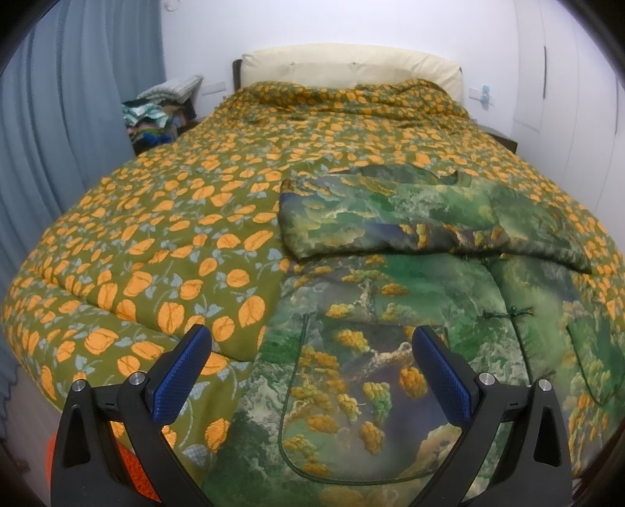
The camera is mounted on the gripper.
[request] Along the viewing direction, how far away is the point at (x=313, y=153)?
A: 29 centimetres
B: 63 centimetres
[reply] B: 63 centimetres
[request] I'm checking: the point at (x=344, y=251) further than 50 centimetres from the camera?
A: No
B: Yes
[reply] A: No
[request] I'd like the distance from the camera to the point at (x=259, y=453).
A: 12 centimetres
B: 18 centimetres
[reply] A: 12 centimetres
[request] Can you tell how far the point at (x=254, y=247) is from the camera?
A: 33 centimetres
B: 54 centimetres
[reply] A: 33 centimetres
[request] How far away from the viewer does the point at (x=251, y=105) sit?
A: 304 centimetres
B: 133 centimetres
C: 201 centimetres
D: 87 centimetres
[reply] B: 133 centimetres
